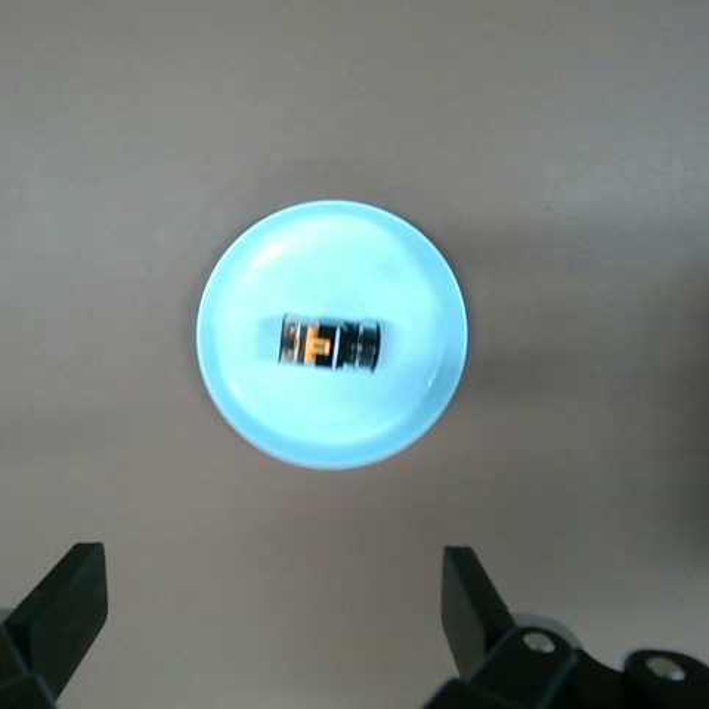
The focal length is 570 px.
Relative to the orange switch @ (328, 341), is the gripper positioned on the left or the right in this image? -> left
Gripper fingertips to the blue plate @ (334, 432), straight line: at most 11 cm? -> no
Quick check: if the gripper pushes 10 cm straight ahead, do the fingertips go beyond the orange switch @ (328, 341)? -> no
